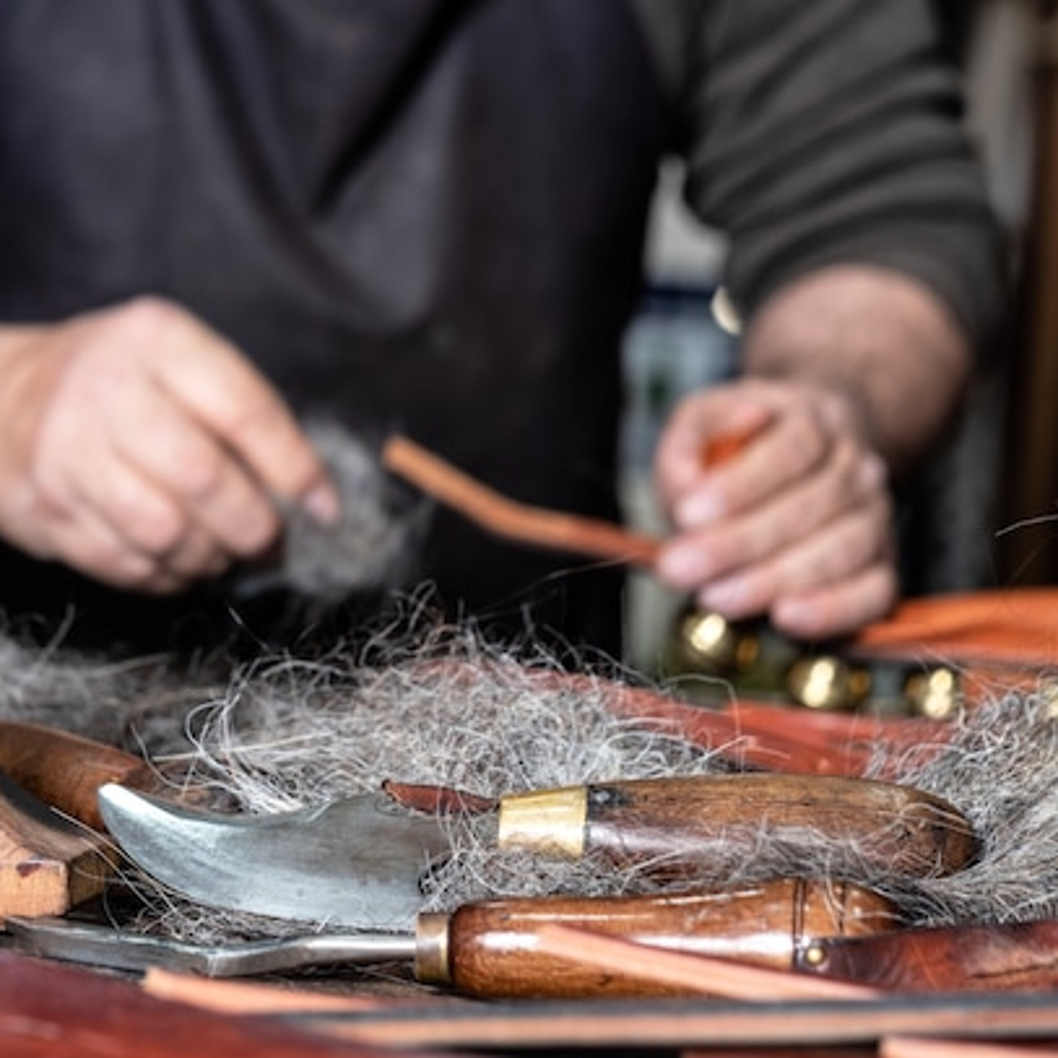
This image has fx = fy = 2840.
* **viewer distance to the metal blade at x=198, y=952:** 61.1 cm.
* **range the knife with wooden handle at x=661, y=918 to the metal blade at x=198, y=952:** 9.9 cm.
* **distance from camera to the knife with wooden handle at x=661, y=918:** 59.9 cm.
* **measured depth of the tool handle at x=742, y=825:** 63.3 cm.
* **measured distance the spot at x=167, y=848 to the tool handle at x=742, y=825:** 12.9 cm.
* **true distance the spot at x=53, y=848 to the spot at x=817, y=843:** 17.2 cm.
